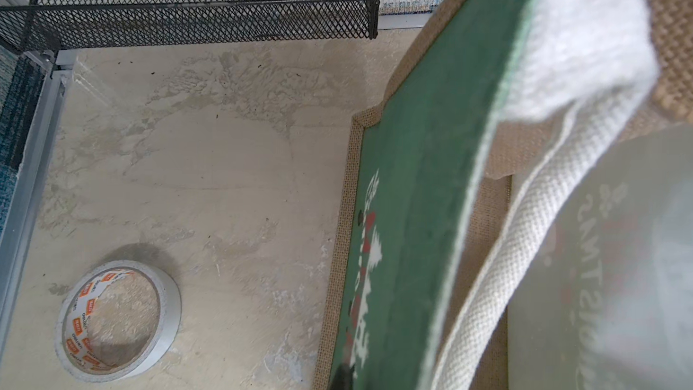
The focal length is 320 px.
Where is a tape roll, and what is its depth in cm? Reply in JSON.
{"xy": [81, 363], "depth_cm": 26.0}
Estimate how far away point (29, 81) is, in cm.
37.8
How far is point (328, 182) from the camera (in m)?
0.330
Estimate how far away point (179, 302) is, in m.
0.291
